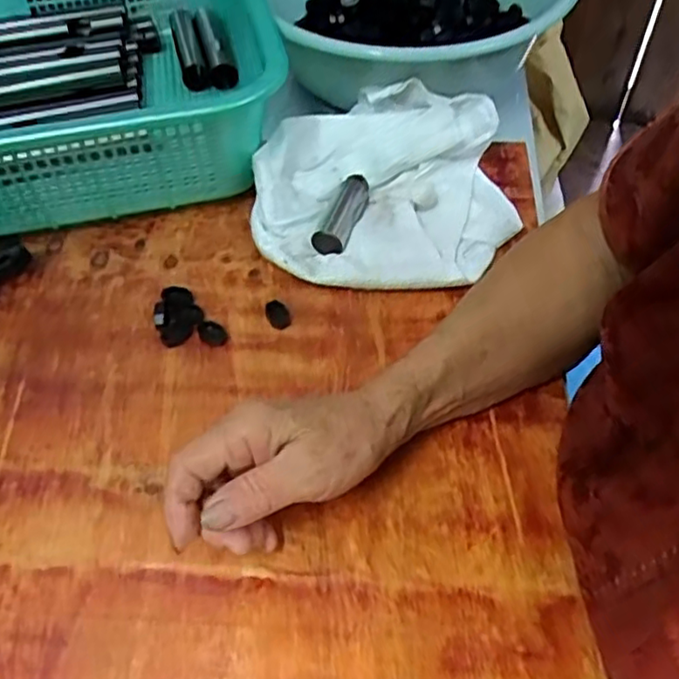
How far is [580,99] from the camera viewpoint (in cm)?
89.3

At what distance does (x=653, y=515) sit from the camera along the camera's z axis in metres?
0.261

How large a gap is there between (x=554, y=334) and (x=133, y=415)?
26.6 centimetres

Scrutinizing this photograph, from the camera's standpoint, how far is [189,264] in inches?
19.98

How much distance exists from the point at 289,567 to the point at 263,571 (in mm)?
14

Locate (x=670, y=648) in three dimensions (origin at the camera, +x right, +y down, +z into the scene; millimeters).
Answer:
(129, 120, 257)

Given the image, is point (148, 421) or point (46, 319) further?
point (46, 319)

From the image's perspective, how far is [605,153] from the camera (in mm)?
1824

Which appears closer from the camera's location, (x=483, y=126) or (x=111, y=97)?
(x=483, y=126)

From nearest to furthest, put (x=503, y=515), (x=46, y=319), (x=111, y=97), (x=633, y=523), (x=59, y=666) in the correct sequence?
(x=633, y=523)
(x=59, y=666)
(x=503, y=515)
(x=46, y=319)
(x=111, y=97)

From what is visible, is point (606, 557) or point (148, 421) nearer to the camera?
point (606, 557)

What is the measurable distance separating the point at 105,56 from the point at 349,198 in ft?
1.000

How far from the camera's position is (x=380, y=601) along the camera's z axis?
0.345 meters

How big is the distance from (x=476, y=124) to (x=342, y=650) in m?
0.402

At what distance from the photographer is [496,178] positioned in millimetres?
563

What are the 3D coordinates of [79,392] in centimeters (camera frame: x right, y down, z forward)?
(-16.8, 3.4, 42.8)

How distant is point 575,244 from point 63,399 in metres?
0.340

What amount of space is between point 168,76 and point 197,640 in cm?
59.2

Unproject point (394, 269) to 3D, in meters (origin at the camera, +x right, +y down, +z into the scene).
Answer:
(0.040, -0.051, 0.478)

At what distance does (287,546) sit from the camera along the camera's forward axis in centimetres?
36.2

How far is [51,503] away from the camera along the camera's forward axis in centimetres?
38.4

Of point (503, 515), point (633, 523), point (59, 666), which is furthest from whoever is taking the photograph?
point (503, 515)

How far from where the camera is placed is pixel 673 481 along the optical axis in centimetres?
25.1
